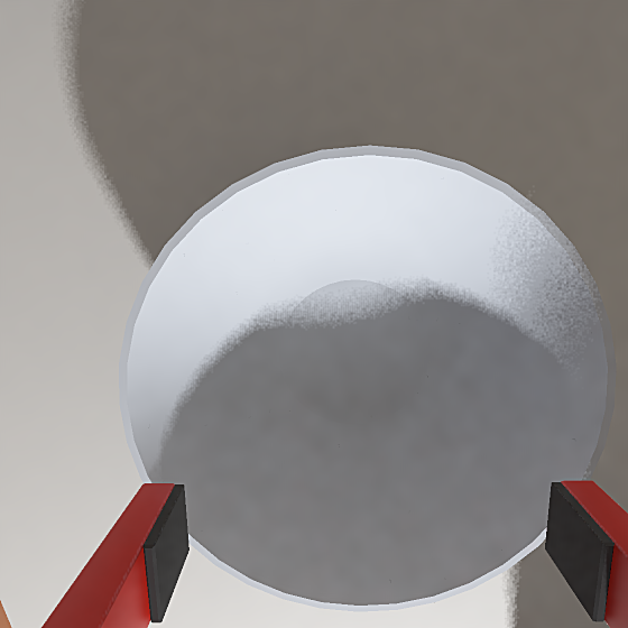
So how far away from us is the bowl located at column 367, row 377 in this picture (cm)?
Roughly 23.9cm.

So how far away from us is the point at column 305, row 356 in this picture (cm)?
Roughly 23.7cm.

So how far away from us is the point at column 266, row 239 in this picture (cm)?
Roughly 20.3cm.

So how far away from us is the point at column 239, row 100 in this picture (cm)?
Roughly 21.5cm.

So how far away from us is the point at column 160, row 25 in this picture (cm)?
Roughly 20.9cm.

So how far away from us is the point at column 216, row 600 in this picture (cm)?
Roughly 27.5cm.

